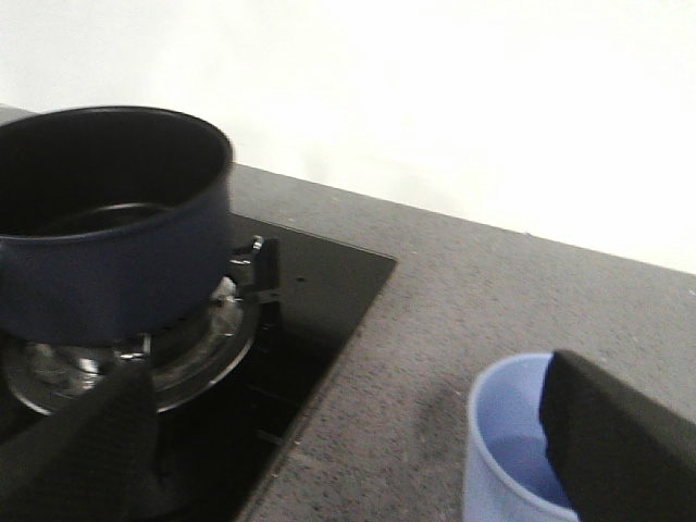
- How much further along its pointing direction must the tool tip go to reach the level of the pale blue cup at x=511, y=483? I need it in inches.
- Around 2.4 in.
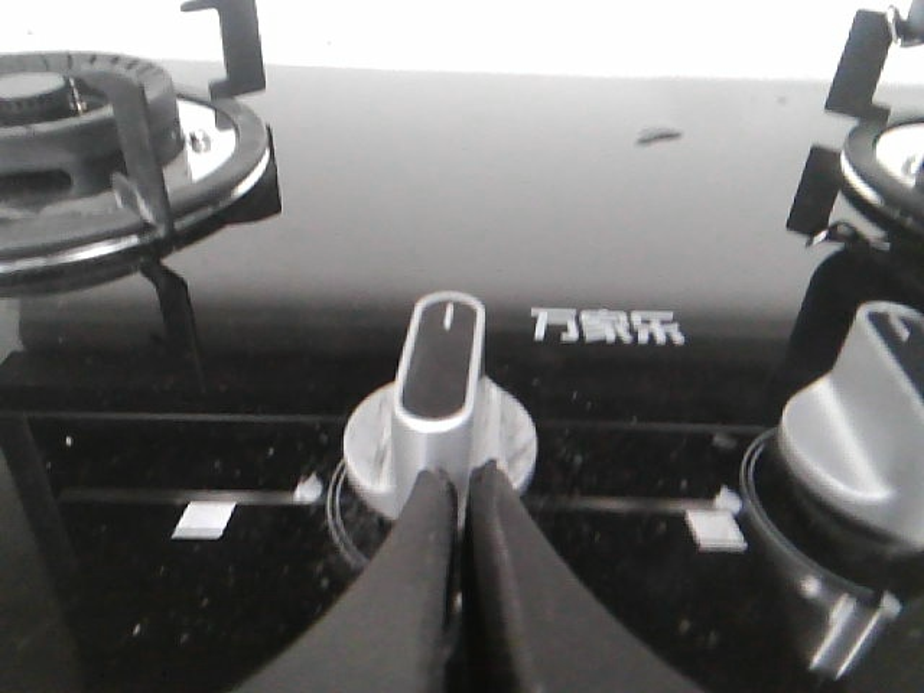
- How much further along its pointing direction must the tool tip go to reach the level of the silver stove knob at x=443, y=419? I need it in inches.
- Around 0.7 in.
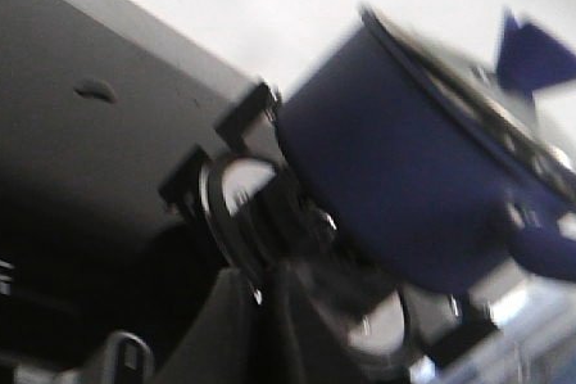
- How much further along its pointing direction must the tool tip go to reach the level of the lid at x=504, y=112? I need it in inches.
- Around 7.0 in.
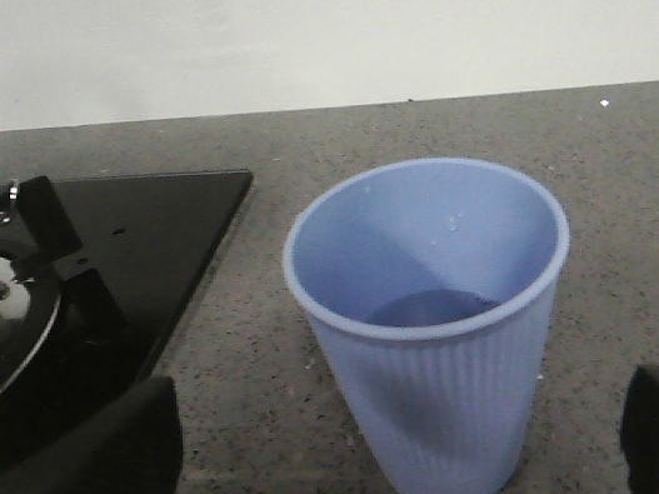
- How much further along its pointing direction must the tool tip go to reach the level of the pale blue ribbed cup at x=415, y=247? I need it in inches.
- Around 4.4 in.
